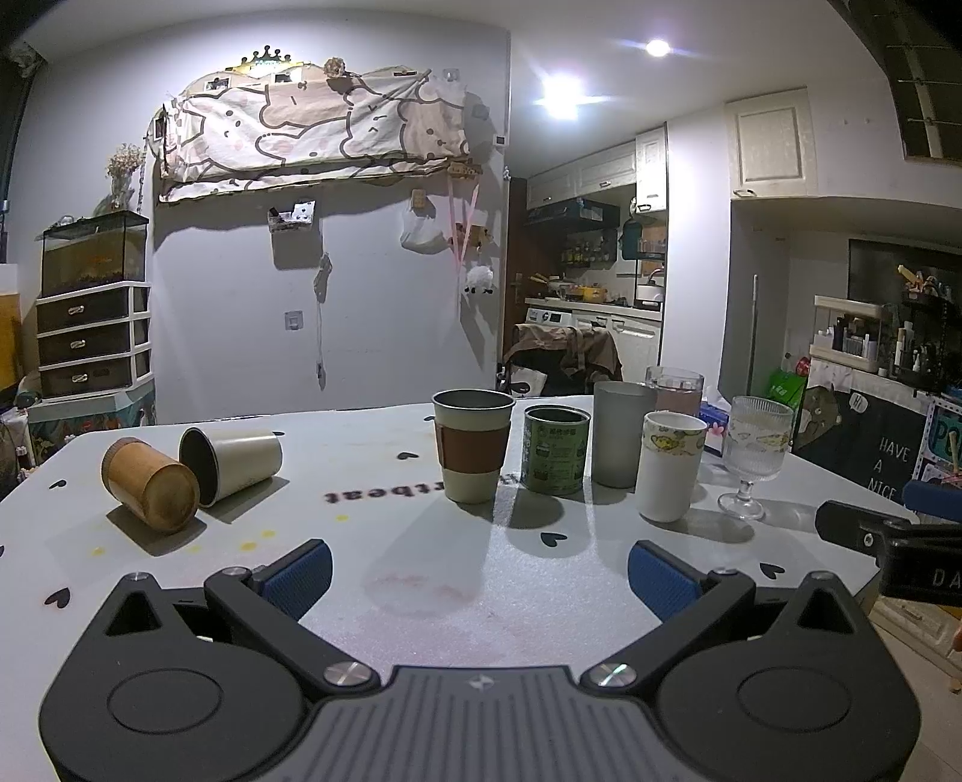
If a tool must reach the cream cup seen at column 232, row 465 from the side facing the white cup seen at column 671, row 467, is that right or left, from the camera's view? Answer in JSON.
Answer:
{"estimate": "right"}
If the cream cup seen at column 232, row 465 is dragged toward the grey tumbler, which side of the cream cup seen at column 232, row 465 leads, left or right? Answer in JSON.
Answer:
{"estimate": "right"}
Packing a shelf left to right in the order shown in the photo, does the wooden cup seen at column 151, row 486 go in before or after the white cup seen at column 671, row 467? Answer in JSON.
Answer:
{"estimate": "before"}
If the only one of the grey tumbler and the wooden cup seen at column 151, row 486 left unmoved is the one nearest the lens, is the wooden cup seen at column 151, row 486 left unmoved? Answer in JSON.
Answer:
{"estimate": "yes"}
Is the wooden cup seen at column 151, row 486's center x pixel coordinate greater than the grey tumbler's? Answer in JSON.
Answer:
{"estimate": "no"}
